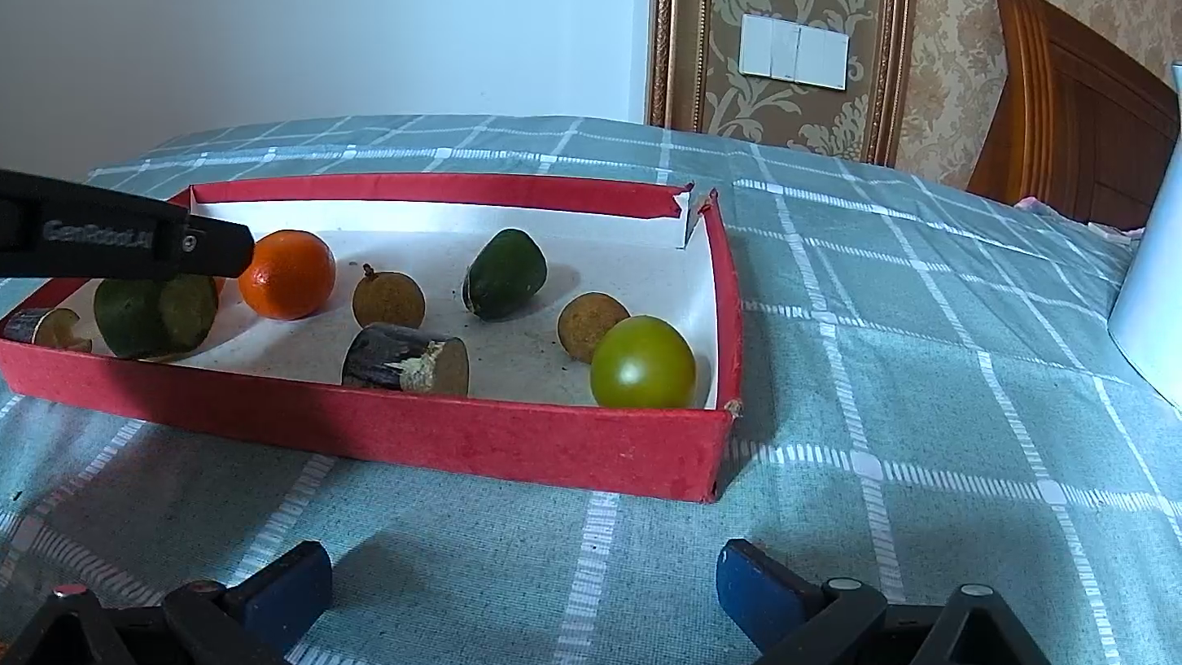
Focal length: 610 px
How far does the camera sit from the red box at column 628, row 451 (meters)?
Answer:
0.159 meters
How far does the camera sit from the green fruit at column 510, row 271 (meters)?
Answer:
0.241 meters
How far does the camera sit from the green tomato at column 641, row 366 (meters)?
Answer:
0.179 meters
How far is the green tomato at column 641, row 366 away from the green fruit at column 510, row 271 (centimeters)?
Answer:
8.5 centimeters
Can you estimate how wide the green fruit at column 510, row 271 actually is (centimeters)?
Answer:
3.9 centimeters
